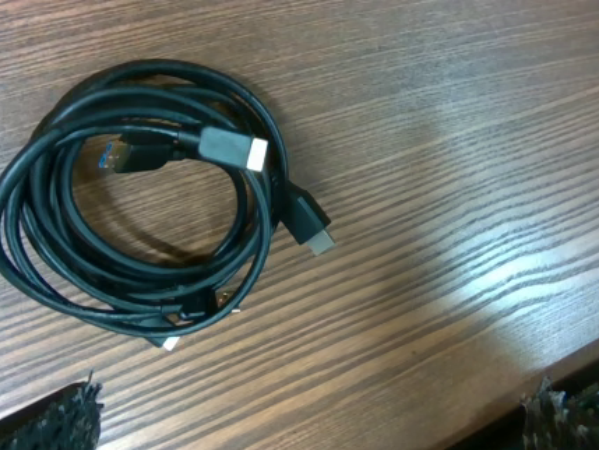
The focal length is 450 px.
To be level with the small connector near (305, 218), the gripper must still advance 0.143 metres.
The off-center distance of the small connector near (305, 218) from the gripper centerline is 0.007 metres left.
